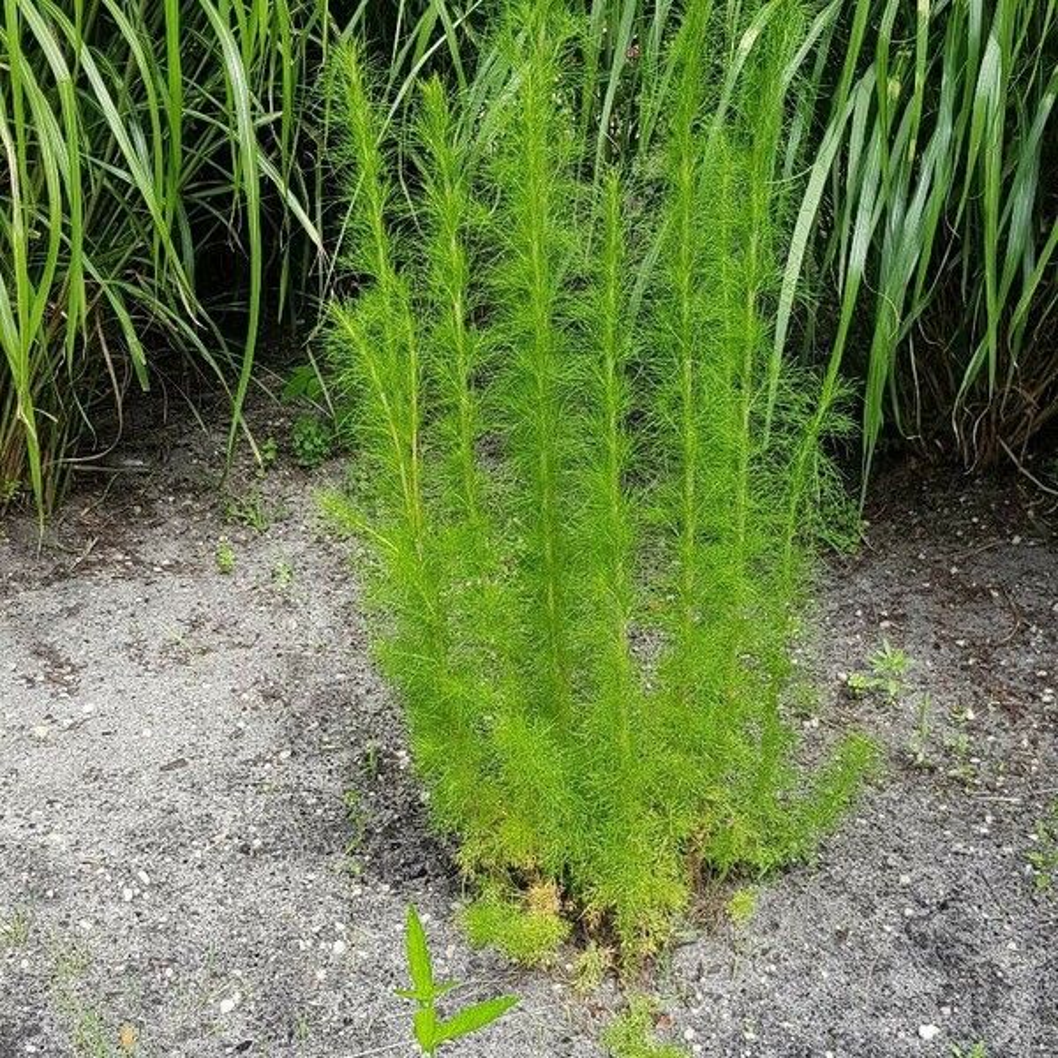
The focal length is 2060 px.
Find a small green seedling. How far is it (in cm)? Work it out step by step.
Pixel: (434, 991)
Edges: (408, 908), (464, 1035)
Size in the image = sqrt((464 - 408)^2 + (1035 - 908)^2) = 139 px
Real size ≈ 11.0 cm
Distance from the camera = focal length * real size / size in the image = 2060 * 11.0 / 139 = 163.0 cm
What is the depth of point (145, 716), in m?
2.41
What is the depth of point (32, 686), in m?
2.47
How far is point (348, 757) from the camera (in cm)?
232.2
